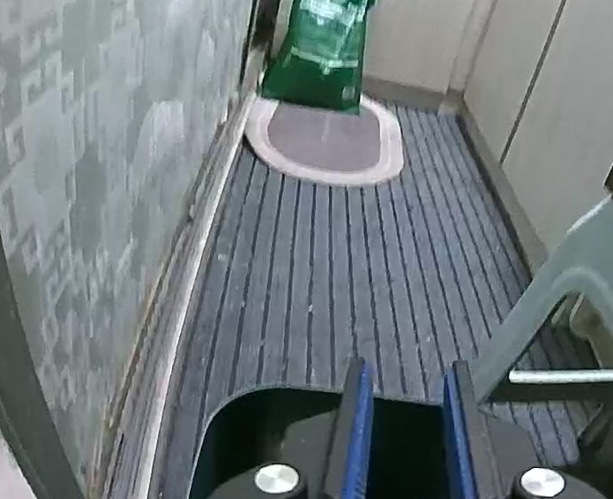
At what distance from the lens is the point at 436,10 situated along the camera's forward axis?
1.381 metres

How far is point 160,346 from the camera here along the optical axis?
1.988 ft

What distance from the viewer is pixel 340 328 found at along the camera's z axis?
79.9cm

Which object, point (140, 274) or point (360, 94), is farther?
point (360, 94)

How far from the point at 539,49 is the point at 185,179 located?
0.817 metres

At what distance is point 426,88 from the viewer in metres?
1.535

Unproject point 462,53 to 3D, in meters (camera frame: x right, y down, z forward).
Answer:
(0.440, -0.573, 1.458)

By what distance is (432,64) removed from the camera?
58.60 inches

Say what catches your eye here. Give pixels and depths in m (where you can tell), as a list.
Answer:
- grey-green plastic stool [588, 263]: 0.345 m
- green bag [328, 29]: 1.324 m
- frosted glass door [121, 7]

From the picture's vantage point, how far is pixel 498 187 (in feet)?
3.886

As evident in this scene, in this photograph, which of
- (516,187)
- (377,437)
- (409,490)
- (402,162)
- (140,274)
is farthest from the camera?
(402,162)

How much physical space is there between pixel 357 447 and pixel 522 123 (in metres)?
1.142

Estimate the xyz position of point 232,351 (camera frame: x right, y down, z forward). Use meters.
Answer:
(-0.103, 0.138, 0.728)

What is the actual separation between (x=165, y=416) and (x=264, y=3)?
1.220 meters

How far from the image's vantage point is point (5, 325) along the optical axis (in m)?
0.218

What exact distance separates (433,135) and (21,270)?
133.4cm

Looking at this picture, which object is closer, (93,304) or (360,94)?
(93,304)

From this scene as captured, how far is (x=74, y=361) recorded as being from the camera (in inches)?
13.50
